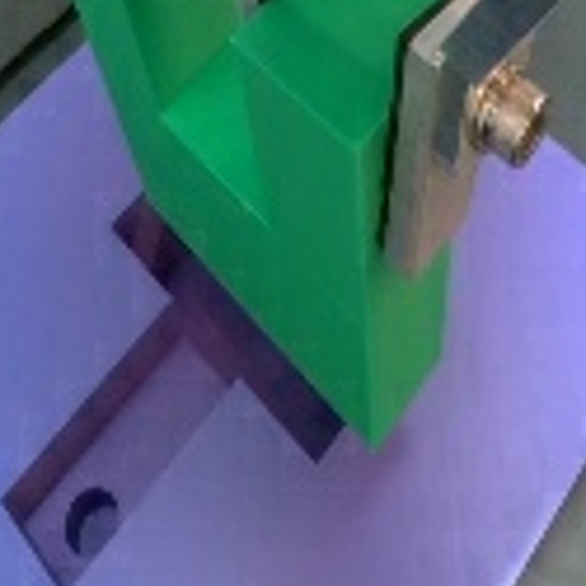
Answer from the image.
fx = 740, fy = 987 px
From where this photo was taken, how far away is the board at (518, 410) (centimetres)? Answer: The camera sees the board at (518, 410) at a depth of 23.4 centimetres.
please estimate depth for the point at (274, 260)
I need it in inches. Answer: The point at (274, 260) lies at roughly 7.1 inches from the camera.
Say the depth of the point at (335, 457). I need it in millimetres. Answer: The distance from the camera to the point at (335, 457) is 233 millimetres.
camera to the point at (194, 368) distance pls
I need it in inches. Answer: The camera sees the point at (194, 368) at a depth of 10.7 inches.
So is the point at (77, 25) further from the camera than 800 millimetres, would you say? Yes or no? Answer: No
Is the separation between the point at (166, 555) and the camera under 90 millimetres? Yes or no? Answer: No
